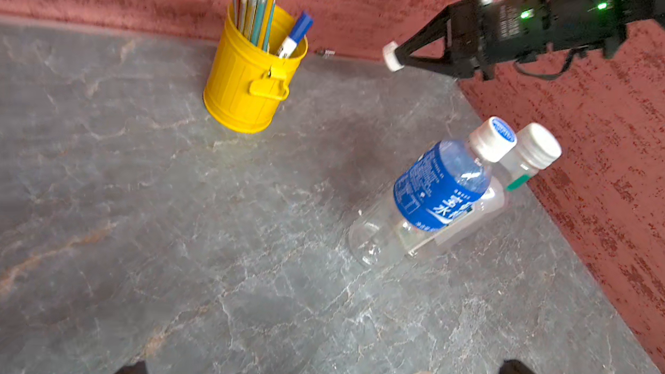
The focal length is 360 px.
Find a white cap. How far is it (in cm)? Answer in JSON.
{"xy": [493, 140], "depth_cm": 29.8}
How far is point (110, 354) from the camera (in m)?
0.27
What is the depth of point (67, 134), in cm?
34.5
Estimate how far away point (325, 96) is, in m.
0.57
